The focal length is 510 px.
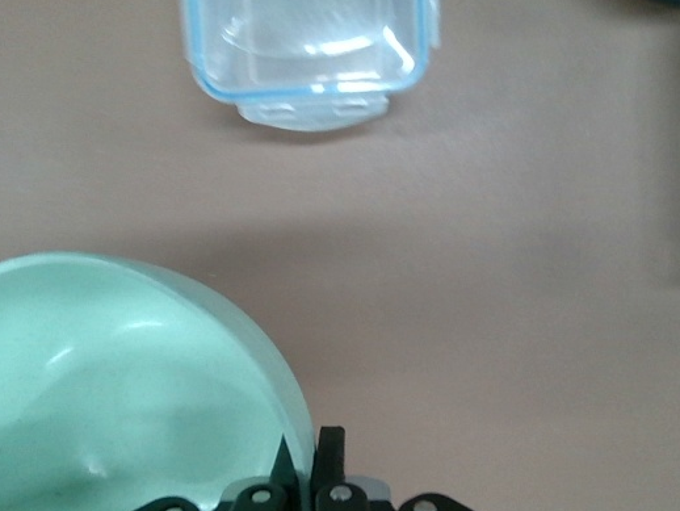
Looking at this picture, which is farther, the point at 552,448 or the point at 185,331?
the point at 552,448

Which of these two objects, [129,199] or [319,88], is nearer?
[319,88]

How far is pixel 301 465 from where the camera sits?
13.1 centimetres

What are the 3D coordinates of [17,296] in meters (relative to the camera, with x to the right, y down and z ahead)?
(-0.097, 0.012, 0.152)

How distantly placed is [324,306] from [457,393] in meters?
0.117

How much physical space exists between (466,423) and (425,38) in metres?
0.266

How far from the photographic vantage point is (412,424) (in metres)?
0.375

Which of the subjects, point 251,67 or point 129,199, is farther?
point 129,199

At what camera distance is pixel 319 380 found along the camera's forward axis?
373 mm

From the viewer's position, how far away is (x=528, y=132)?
0.345m

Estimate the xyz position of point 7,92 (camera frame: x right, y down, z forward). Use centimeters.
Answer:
(-22.9, -11.2, 35.2)

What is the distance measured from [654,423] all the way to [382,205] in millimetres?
260

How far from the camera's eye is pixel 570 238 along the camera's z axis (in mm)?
353

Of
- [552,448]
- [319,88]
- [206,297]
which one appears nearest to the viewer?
[206,297]

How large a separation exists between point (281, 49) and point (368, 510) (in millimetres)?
272

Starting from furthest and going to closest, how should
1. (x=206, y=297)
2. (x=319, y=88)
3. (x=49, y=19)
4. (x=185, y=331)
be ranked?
(x=49, y=19), (x=319, y=88), (x=185, y=331), (x=206, y=297)

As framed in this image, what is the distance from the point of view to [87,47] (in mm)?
347

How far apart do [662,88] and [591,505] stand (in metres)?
0.307

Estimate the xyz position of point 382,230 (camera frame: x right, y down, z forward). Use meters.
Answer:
(0.030, -0.017, 0.357)

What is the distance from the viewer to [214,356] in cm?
18.7

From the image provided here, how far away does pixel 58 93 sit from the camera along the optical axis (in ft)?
1.153

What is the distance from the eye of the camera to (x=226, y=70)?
0.300 metres

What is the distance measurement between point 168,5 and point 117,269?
0.892 ft
